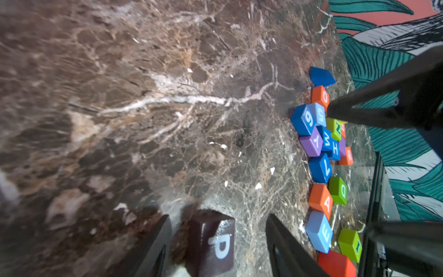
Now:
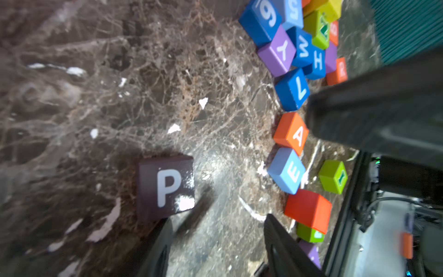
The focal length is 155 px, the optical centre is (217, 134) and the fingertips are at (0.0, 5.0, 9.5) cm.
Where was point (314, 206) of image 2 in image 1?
[344, 268]
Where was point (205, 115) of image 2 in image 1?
[273, 179]
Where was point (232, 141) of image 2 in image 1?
[285, 200]
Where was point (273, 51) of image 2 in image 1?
[312, 141]
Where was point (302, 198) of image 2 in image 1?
[333, 258]
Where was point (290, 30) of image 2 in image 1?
[318, 127]
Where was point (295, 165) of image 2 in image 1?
[326, 228]
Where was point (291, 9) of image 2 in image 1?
[319, 115]
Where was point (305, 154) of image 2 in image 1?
[328, 219]
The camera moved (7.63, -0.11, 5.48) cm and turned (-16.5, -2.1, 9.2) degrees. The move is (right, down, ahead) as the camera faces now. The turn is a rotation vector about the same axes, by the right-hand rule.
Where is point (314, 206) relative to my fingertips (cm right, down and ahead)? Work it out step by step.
In image 1: (344, 268)
Lens distortion: small
Corrected for the turn = (344, 268) rotated by (16.5, 2.1, -9.2) degrees = (346, 189)
Disparity in x = 346 - 314 = 32 px
Pixels from centre = 346 - 217 = 129 px
Depth = (focal length * move right - pixels from centre * move ahead) / disparity = (155 * 7.63 - 129 * 5.48) / 32 = (1182.65 - 706.92) / 32 = 475.73 / 32 = 14.9 cm
Right of the camera ~ 9.4 cm
Down from the camera ~ 6.4 cm
Offset = (right, down, depth) - fingertips = (9.4, 6.4, 14.9) - (0.0, 5.0, 9.5) = (9.4, 1.4, 5.4) cm
Would closing now pinch that exact spot? no
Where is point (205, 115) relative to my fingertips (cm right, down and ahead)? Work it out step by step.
In image 1: (273, 179)
Lens distortion: small
Corrected for the turn = (273, 179) rotated by (16.5, 2.1, -9.2) degrees = (280, 124)
Disparity in x = 280 - 205 = 75 px
Pixels from centre = 280 - 217 = 63 px
Depth = (focal length * move right - pixels from centre * move ahead) / disparity = (155 * 7.63 - 63 * 5.48) / 75 = (1182.65 - 345.24) / 75 = 837.41 / 75 = 11.2 cm
Right of the camera = (x - centre x) * depth / focal length = (205 - 217) * 11.2 / 155 = -0.9 cm
Down from the camera = (y - centre y) * depth / focal length = (115 - 134) * 11.2 / 155 = -1.4 cm
Offset = (right, down, depth) - fingertips = (-0.9, -1.4, 11.2) - (0.0, 5.0, 9.5) = (-0.9, -6.4, 1.7) cm
Would closing now pinch that exact spot? no
